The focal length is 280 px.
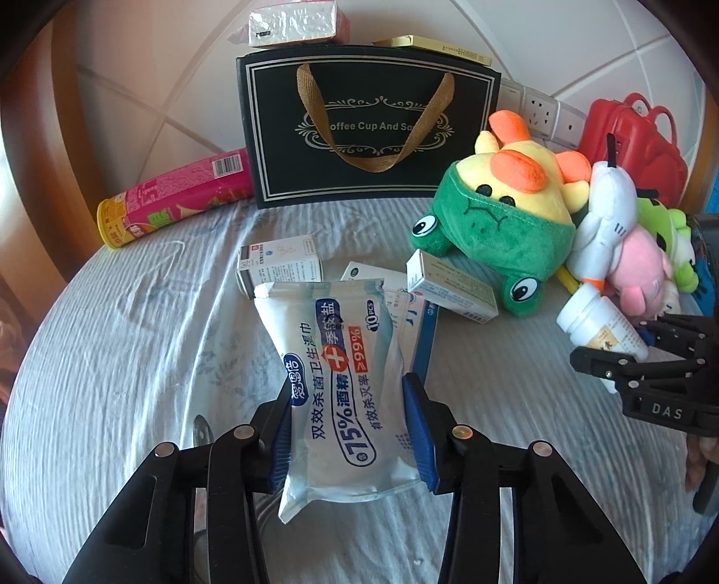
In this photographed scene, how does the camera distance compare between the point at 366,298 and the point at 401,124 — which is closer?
the point at 366,298

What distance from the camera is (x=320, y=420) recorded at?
0.101m

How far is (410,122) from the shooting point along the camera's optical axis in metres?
0.238

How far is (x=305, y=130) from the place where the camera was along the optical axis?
9.11 inches

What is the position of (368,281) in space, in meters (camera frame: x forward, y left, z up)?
(0.147, -0.007, 0.014)

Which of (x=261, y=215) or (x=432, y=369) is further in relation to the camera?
(x=261, y=215)

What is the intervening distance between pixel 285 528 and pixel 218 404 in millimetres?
82

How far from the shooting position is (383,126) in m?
0.240

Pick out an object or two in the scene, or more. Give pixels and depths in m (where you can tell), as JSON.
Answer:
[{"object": "flat blue-and-white box", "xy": [420, 341], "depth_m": 0.163}, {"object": "pink snack tube", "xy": [175, 197], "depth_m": 0.248}, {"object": "green frog hood", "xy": [494, 211], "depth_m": 0.165}, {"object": "bed", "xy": [113, 359]}, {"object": "black paper bag", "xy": [373, 130], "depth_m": 0.242}, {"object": "wipes packet", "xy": [346, 395], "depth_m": 0.110}]

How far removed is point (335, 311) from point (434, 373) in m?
0.081

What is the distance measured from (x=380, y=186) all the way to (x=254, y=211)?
0.484 feet

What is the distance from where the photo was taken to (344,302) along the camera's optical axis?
13.6 centimetres

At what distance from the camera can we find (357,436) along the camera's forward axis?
10.2cm

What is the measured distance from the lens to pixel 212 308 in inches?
7.54

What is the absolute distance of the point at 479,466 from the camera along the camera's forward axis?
62 mm

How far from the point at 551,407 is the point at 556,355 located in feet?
0.153

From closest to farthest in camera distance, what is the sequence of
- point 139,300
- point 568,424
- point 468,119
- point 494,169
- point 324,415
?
point 324,415, point 568,424, point 494,169, point 139,300, point 468,119

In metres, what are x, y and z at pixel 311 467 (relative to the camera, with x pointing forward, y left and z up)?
(0.091, 0.017, -0.060)
